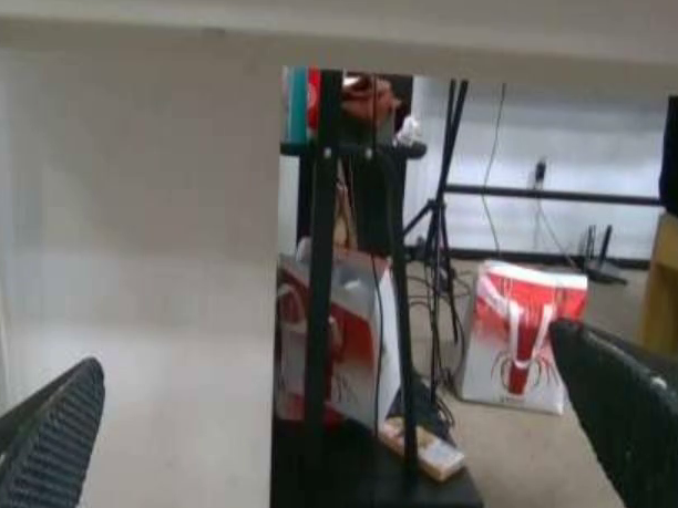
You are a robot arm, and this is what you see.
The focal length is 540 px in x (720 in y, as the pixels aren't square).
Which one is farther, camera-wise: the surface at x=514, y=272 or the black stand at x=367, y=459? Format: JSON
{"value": "surface at x=514, y=272"}

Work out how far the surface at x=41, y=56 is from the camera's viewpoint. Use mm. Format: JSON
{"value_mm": 745}

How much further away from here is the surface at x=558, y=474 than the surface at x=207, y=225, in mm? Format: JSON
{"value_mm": 493}

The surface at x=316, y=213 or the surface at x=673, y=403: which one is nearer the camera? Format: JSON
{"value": "surface at x=673, y=403"}

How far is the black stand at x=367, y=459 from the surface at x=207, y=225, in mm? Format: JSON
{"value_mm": 532}

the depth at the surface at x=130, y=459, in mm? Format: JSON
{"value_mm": 874}

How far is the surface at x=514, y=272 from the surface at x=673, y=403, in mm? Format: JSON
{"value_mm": 1523}

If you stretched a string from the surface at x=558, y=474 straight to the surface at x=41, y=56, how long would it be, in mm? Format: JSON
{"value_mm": 1263}

